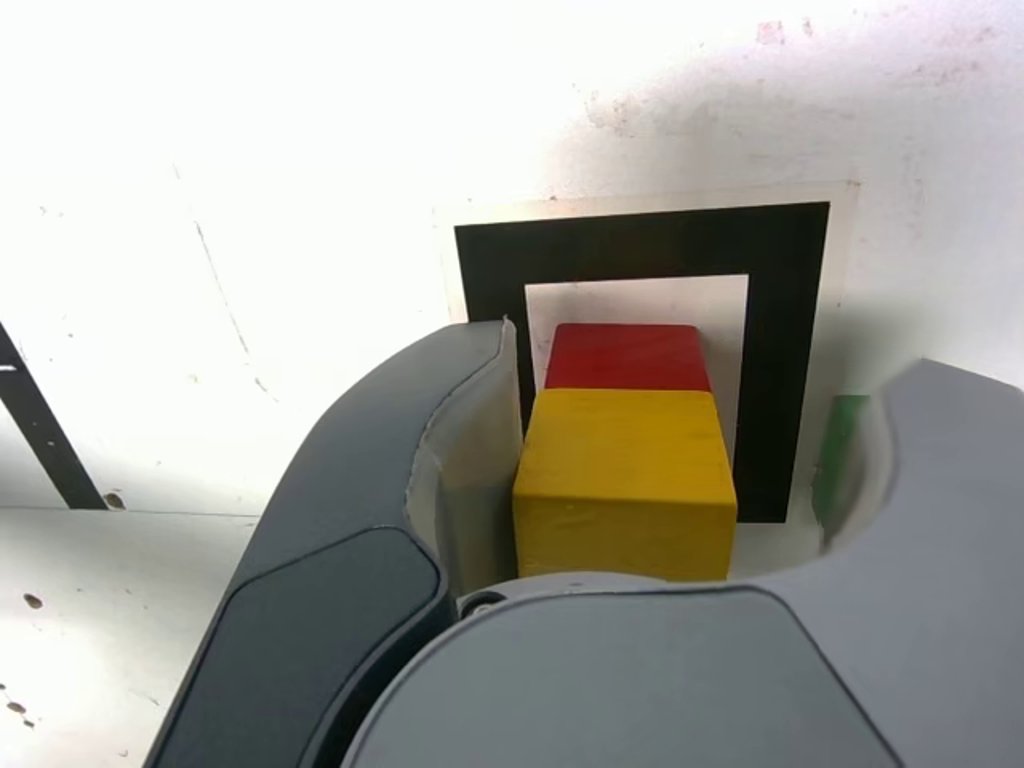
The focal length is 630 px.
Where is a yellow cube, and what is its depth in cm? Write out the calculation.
Position in the image: (624, 480)
Endpoints: (516, 482), (732, 486)
Size in pixels = sqrt((732 - 516)^2 + (486 - 482)^2) = 216 px
Real size ≈ 4.0 cm
Distance from the camera = focal length * real size / size in pixels = 630 * 4.0 / 216 = 11.7 cm
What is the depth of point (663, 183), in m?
0.160
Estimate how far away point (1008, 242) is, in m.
0.153
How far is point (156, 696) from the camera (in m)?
0.335
